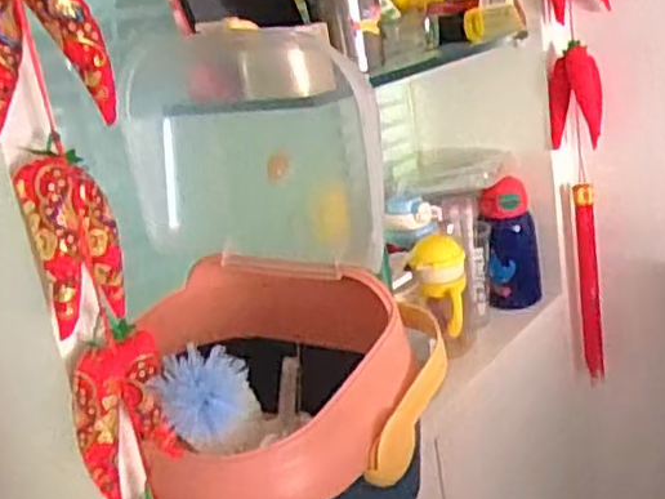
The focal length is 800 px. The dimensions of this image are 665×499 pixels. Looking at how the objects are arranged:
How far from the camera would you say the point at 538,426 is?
117.2cm

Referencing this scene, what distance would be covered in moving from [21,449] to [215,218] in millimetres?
294

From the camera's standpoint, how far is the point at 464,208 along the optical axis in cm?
117.9

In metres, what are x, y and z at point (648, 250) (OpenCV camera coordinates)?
(0.509, 0.002, 1.263)

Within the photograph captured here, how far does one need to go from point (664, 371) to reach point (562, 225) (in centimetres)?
33.7

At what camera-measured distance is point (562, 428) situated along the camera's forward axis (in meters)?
1.230

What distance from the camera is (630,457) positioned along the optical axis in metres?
1.310

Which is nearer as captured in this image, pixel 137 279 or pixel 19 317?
pixel 19 317

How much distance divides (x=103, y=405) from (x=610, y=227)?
0.940 m

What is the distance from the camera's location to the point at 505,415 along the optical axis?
42.37 inches

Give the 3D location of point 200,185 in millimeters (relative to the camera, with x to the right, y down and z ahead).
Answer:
(-137, -68, 852)

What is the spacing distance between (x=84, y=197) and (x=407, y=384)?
322 mm

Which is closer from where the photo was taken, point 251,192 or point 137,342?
point 137,342

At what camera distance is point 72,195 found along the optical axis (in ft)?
1.639

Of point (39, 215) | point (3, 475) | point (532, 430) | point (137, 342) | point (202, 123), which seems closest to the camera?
point (39, 215)

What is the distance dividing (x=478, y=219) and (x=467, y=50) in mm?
237

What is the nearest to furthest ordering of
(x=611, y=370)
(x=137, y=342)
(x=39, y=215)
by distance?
(x=39, y=215)
(x=137, y=342)
(x=611, y=370)

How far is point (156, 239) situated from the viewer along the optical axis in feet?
2.752

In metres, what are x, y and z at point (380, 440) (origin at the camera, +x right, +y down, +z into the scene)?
(0.039, 0.152, 0.642)

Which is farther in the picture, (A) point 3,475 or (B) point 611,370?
(B) point 611,370

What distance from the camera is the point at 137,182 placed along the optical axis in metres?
0.819

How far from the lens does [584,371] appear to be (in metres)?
1.246

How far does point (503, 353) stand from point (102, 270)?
2.283ft
